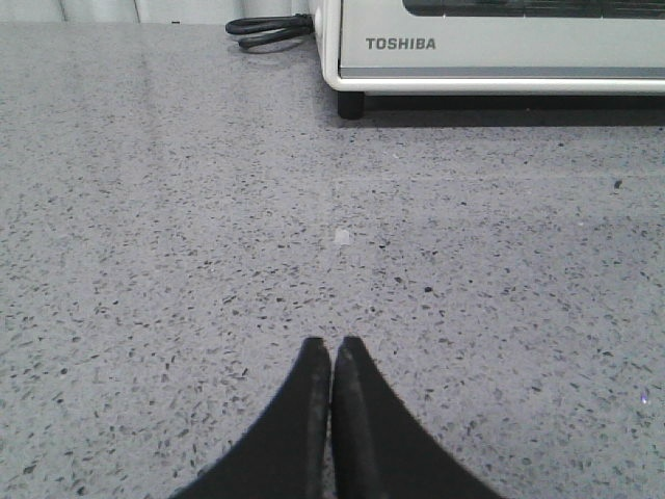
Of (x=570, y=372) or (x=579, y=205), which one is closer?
(x=570, y=372)

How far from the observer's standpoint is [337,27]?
0.949 feet

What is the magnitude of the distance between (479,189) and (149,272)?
6.48 inches

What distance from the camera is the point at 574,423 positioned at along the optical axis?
155 mm

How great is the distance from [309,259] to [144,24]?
43.6cm

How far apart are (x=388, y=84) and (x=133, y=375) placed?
0.208m

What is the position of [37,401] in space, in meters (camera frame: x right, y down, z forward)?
(-0.091, 0.053, 0.159)

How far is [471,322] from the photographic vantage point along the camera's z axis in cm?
18.8

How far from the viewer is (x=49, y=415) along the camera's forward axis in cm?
15.6

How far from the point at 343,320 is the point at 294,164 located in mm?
123

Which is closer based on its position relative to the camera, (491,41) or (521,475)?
(521,475)

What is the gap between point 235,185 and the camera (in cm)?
26.7

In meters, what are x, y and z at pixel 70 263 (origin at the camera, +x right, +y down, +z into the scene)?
(-0.109, 0.014, 0.213)

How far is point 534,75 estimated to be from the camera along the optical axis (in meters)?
0.304

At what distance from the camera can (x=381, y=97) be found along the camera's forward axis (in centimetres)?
36.5

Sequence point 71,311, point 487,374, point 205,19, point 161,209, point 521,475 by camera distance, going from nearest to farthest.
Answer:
point 521,475, point 487,374, point 71,311, point 161,209, point 205,19

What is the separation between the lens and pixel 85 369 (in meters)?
0.169
